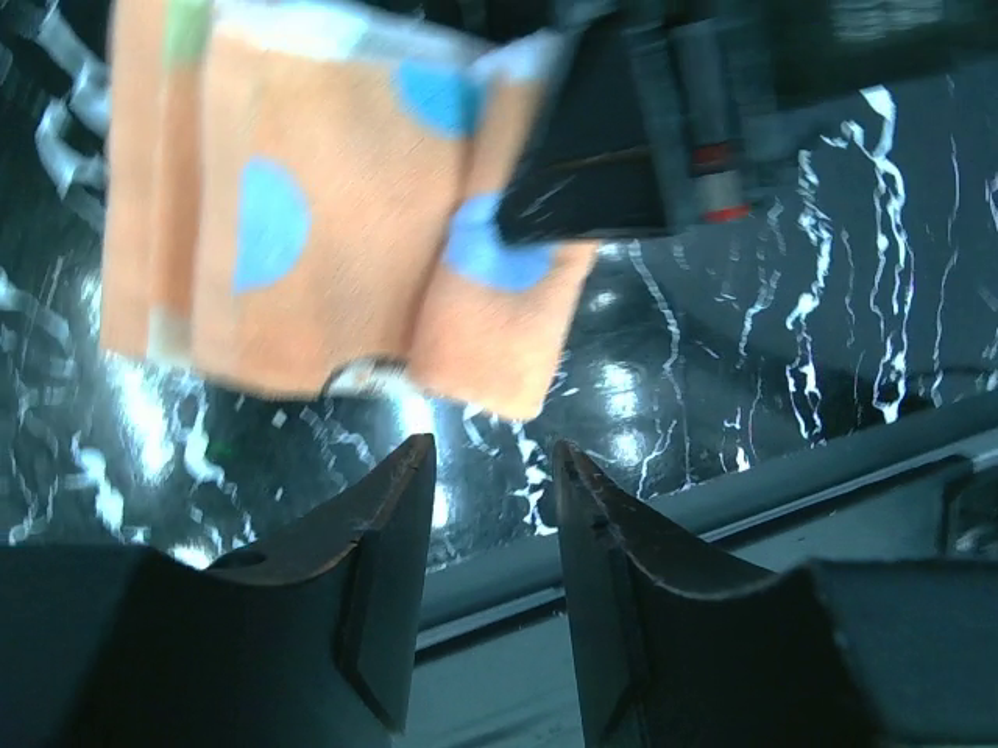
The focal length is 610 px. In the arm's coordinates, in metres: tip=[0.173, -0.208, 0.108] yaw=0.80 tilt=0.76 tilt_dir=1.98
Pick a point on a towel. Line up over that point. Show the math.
Towel: at (337, 139)
Going straight down, the gripper lands at: (424, 398)
Gap right in the image ≈ -0.028 m
Gap up in the image ≈ 0.087 m
Image right, in the arm's axes = (cos(yaw), sin(yaw)) = (cos(0.80), sin(0.80)) = (0.697, 0.717)
Image up, in the arm's axes = (-sin(yaw), cos(yaw)) = (-0.717, 0.697)
Move = gap right × image right + gap up × image up = -0.028 × (0.697, 0.717) + 0.087 × (-0.717, 0.697) = (-0.082, 0.041) m
New position = tip + move = (0.173, -0.208) + (-0.082, 0.041) = (0.091, -0.167) m
Distance to move = √((-0.082)² + 0.041²) = 0.092 m
Lined up before moving (within 0.02 m)? 0.092 ≥ 0.02, so no
